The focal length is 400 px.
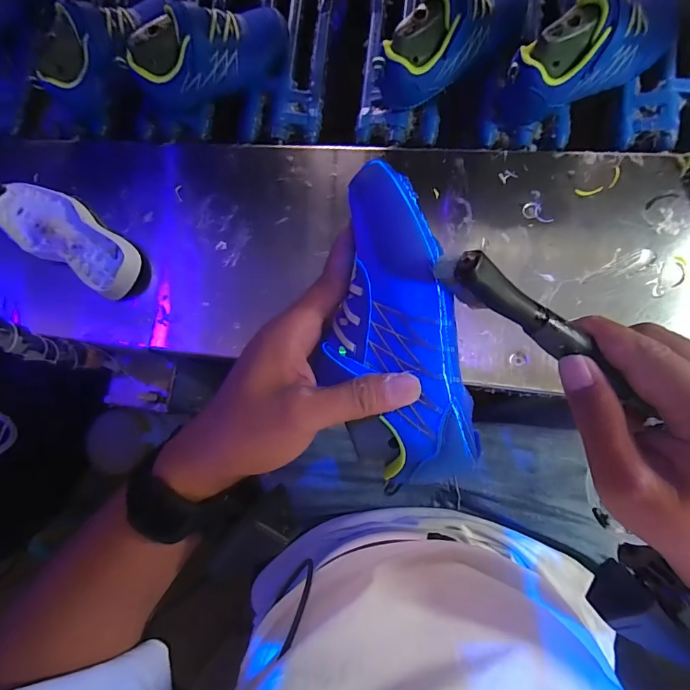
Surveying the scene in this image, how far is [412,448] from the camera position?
0.224 metres

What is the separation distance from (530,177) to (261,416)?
1.216ft

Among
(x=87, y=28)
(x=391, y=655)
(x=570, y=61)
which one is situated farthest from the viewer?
(x=87, y=28)

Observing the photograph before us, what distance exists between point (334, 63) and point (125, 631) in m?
0.881

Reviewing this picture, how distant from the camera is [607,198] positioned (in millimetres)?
394

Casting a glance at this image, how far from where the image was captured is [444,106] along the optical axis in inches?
18.40

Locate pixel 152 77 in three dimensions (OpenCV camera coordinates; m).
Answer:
(-0.217, -0.299, 0.461)

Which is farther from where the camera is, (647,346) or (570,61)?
(570,61)

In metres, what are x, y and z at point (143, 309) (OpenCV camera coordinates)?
(-0.222, -0.038, 0.437)

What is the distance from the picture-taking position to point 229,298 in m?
0.425

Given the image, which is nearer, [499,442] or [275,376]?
[275,376]

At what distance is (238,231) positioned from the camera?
0.442m

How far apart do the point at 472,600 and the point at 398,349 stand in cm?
23.2

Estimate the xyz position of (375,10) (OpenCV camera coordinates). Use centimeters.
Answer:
(3.6, -40.0, 49.9)

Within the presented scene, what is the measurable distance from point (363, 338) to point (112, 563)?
19.9cm

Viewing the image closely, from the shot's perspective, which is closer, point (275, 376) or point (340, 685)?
point (275, 376)

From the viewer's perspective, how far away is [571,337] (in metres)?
0.193

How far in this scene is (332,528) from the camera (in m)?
0.447

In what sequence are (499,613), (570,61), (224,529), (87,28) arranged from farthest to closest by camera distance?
(87,28)
(570,61)
(499,613)
(224,529)

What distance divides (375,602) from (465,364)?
0.219 metres

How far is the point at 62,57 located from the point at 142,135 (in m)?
0.104

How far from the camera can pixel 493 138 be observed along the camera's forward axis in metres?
0.453

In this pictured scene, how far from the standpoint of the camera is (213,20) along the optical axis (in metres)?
0.451
